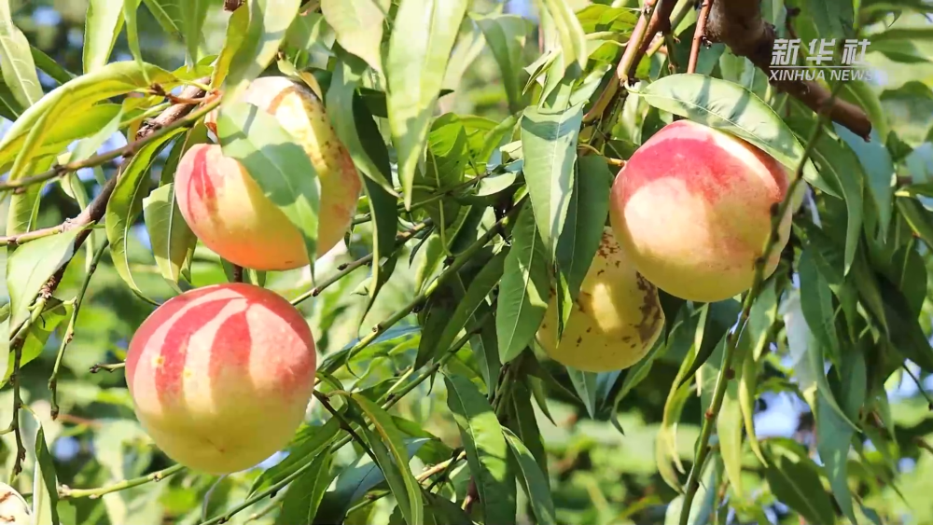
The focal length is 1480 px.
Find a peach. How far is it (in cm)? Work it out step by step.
Pixel: (244, 200)
Endpoints: (211, 248), (328, 121)
Apparent span = sqrt((328 - 211)**2 + (248 - 121)**2) = 173 px
Physical span ~ 6.6 cm
Distance from the camera = focal length * physical span / apparent span = 1480 * 6.6 / 173 = 56.5 cm
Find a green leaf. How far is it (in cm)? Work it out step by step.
Pixel: (731, 117)
Endpoints: (659, 79), (834, 193)
Apparent span = sqrt((834 - 659)**2 + (193 - 79)**2) = 209 px
Physical span ~ 8.5 cm
Distance from the camera = focal length * physical span / apparent span = 1480 * 8.5 / 209 = 60.2 cm
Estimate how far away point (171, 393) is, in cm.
57.1
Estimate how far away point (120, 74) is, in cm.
56.0
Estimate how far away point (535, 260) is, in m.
0.61
